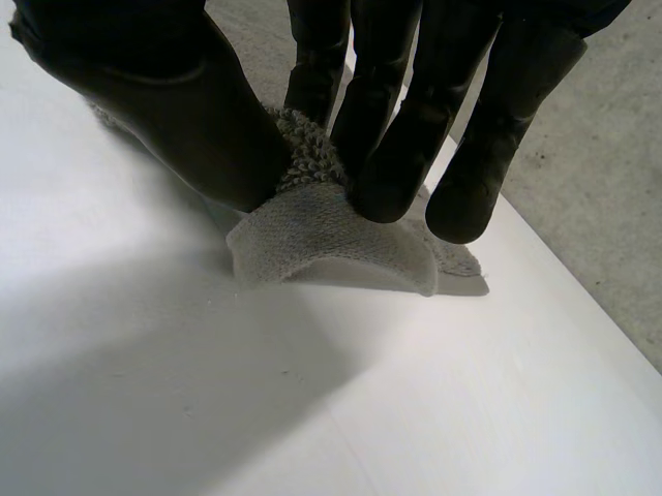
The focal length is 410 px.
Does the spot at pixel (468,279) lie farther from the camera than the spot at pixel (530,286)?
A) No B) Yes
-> A)
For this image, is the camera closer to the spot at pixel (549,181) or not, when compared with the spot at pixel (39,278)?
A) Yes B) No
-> B)
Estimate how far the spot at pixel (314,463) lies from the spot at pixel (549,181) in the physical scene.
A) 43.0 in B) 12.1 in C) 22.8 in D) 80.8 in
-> C)
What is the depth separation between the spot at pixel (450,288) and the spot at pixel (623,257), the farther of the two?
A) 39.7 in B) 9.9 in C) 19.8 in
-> B)
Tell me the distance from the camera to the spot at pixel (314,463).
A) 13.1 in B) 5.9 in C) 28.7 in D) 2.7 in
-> B)
